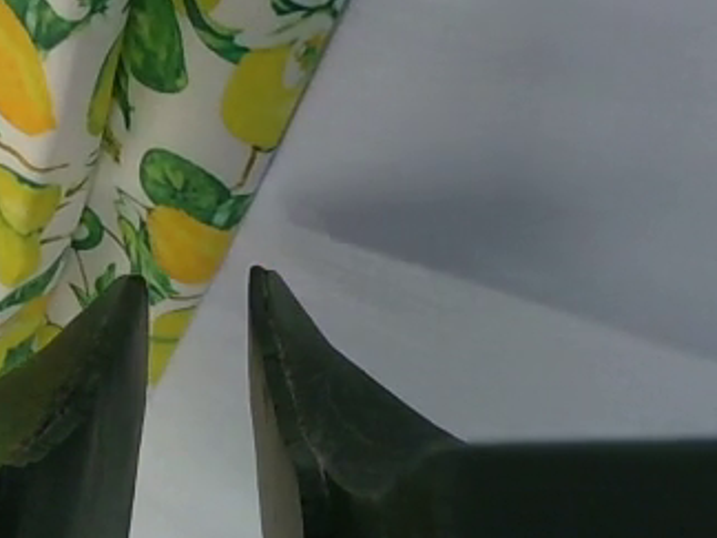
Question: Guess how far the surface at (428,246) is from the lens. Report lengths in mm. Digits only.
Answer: 151

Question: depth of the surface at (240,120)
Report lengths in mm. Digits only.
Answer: 143

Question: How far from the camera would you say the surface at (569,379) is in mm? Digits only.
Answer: 156

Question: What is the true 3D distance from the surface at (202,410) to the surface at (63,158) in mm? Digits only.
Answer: 86

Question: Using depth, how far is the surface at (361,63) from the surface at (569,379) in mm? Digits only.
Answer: 65

